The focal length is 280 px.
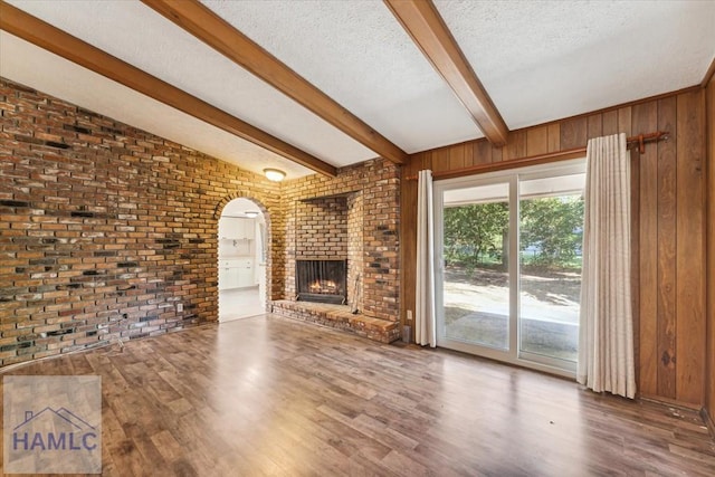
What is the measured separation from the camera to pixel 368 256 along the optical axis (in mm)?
4258

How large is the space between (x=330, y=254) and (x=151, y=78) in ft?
11.1

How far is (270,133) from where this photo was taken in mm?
3768

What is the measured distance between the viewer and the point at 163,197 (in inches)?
167

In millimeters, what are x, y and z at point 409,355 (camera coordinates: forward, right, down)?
(3391, 620, 1400)

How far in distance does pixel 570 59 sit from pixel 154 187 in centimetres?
499

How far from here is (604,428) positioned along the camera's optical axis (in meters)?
2.03

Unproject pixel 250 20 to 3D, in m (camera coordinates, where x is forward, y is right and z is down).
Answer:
(1.96, -0.73, -1.50)

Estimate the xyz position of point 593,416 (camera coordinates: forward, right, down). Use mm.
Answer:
(2174, 1808, 1359)

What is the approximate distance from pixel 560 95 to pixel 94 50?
4068mm

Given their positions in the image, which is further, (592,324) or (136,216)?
(136,216)

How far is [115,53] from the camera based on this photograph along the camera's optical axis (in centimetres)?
252

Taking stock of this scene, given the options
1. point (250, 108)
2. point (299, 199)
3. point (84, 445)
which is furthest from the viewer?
point (299, 199)

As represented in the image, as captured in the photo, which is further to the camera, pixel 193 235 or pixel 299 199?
pixel 299 199

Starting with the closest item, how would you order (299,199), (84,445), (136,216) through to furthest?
(84,445) → (136,216) → (299,199)

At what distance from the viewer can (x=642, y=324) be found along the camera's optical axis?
7.84 feet

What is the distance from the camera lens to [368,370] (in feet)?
9.78

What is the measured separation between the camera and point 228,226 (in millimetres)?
8602

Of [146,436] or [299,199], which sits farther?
[299,199]

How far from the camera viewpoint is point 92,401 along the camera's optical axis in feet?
7.78

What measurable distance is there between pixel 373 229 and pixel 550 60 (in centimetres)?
268

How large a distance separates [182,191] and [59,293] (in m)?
1.92

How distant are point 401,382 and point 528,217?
7.17ft
